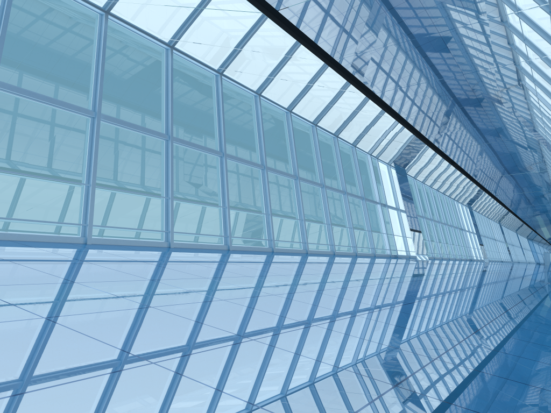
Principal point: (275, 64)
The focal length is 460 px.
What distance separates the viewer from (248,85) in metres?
13.2

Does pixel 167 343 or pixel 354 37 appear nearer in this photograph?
pixel 167 343

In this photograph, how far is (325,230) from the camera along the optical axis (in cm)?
3540

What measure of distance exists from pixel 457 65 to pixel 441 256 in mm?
24077

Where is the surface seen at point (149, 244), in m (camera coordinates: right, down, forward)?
(-2.42, 3.47, 8.77)

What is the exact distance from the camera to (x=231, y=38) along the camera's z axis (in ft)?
28.1

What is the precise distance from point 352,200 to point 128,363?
36.9m

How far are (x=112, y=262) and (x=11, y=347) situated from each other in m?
3.78

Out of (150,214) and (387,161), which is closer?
(387,161)

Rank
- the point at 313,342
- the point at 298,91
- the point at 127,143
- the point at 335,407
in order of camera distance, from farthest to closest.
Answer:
the point at 127,143
the point at 298,91
the point at 313,342
the point at 335,407

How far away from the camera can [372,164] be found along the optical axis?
22026 millimetres

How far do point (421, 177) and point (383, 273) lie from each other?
16432mm

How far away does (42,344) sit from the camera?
96.7 inches

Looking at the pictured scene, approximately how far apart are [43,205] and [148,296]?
56670 millimetres

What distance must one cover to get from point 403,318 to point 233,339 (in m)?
2.66

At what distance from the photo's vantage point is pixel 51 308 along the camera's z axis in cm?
321

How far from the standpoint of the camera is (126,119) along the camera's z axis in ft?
176

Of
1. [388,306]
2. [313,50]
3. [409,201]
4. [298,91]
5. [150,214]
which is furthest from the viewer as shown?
[150,214]

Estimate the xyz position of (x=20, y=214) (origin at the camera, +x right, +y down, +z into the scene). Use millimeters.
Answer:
(-29490, 17298, 52619)

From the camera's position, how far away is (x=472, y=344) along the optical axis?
412 centimetres

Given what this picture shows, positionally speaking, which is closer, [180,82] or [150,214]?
[150,214]

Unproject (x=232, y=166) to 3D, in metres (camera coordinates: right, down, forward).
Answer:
(-4.11, 9.80, 43.82)

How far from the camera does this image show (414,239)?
20639mm
